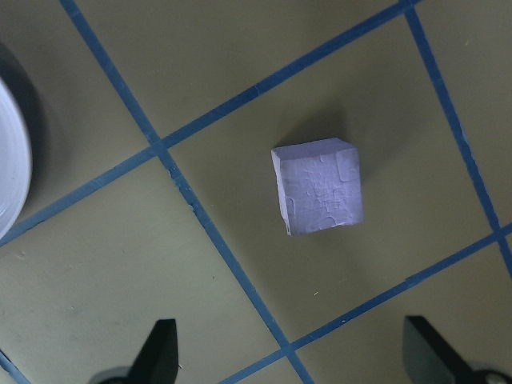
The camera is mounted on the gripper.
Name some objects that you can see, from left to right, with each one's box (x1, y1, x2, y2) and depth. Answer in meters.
- white plate: [0, 79, 31, 238]; 0.305 m
- purple cube: [271, 138, 363, 236]; 0.274 m

